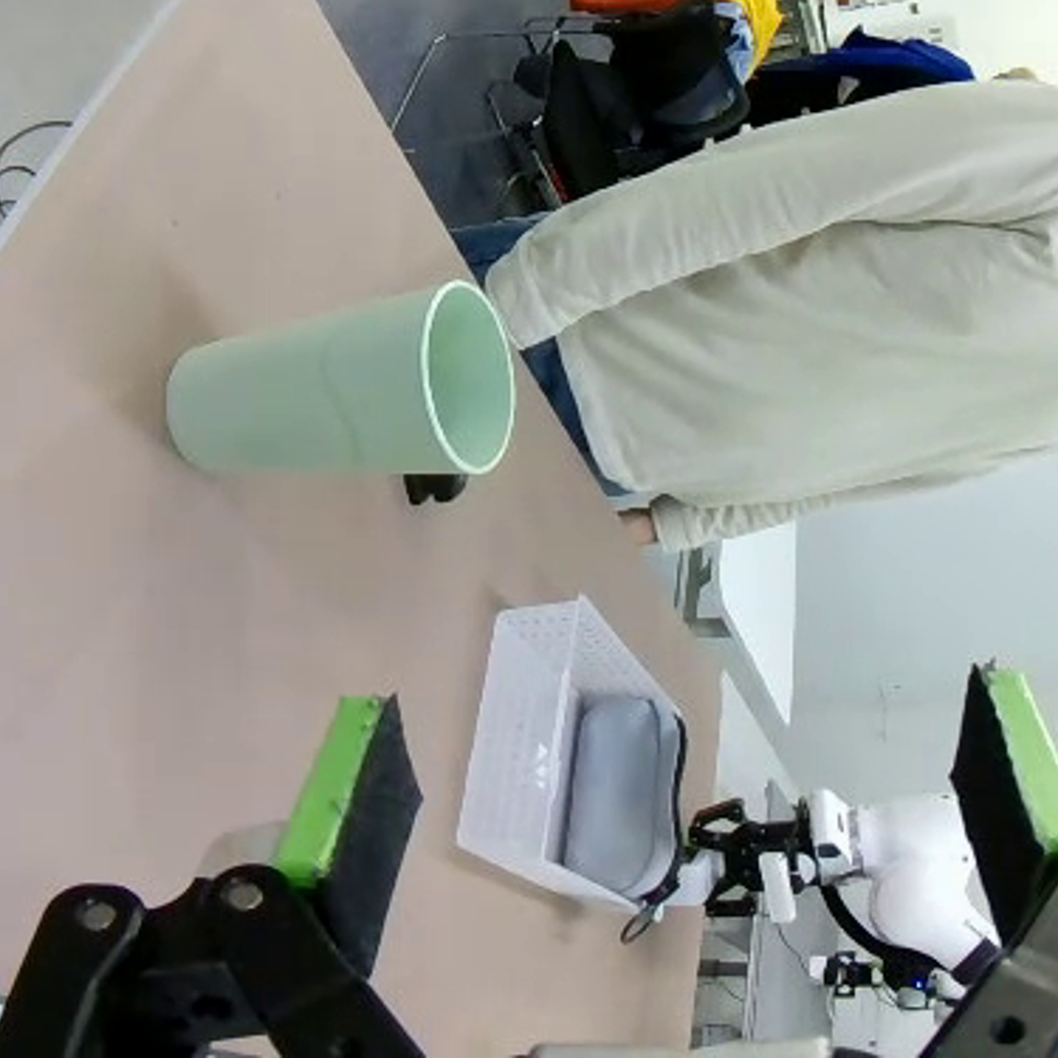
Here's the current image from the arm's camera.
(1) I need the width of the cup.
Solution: about 73 millimeters
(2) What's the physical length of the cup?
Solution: about 175 millimeters
